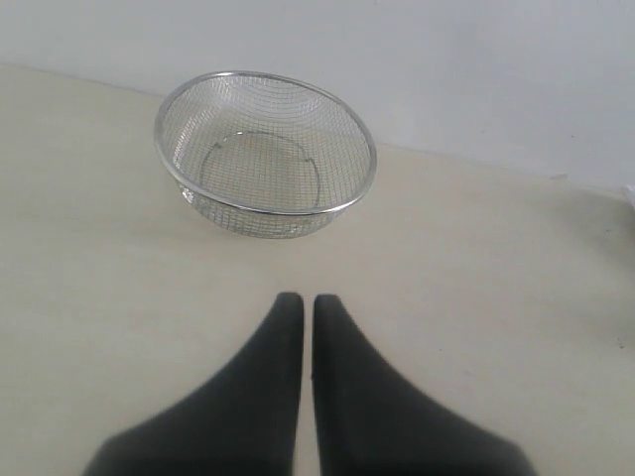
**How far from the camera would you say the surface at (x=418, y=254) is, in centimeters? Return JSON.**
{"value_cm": 47.2}

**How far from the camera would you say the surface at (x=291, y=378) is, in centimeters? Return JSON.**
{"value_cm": 7.5}

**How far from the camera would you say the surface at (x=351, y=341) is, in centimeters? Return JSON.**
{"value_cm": 8.7}

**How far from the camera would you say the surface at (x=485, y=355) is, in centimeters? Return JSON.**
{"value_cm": 37.8}

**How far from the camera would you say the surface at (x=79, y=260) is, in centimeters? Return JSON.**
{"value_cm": 37.5}

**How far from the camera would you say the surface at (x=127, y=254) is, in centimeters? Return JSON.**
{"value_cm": 39.2}

